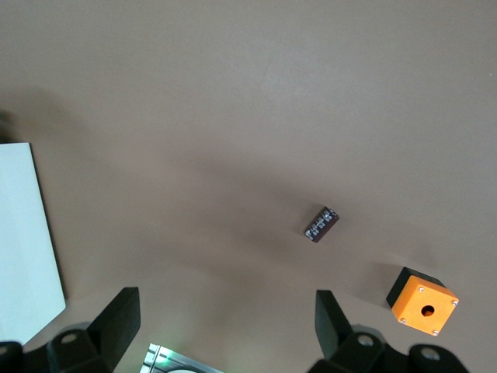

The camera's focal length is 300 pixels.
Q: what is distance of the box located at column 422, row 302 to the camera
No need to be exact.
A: 49 centimetres
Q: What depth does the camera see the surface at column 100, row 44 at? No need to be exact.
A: 51 centimetres
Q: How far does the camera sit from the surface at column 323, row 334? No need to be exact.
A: 13 centimetres
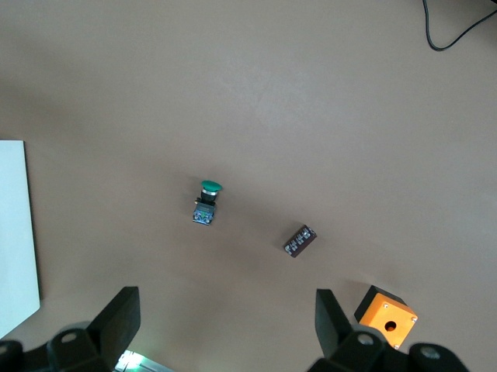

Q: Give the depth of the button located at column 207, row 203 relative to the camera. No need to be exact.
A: 56 centimetres
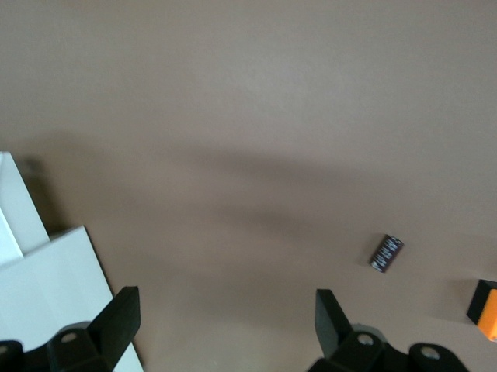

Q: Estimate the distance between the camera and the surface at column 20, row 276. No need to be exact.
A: 43 centimetres
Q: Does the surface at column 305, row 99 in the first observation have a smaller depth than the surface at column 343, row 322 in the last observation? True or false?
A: false
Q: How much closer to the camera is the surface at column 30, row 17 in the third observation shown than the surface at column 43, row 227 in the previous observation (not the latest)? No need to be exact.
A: 10 centimetres
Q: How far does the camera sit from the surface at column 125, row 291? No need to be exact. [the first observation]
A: 15 centimetres
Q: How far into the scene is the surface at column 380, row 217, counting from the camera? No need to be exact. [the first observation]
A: 53 centimetres
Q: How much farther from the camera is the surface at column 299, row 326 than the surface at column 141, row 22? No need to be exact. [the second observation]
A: 9 centimetres
